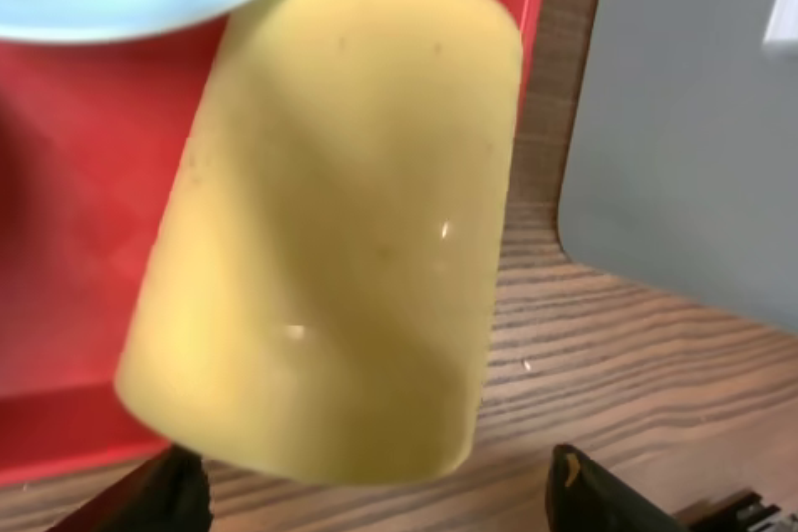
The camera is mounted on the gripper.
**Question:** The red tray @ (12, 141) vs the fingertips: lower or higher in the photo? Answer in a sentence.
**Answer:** The red tray @ (12, 141) is higher in the photo.

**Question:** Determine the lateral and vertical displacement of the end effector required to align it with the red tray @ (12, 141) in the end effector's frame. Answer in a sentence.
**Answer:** It's 75 millimetres to the left and 49 millimetres up in the gripper's frame.

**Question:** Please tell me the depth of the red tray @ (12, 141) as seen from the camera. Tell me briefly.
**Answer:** Roughly 112 millimetres.

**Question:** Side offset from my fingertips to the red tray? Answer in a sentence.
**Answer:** That's 75 millimetres to the left.

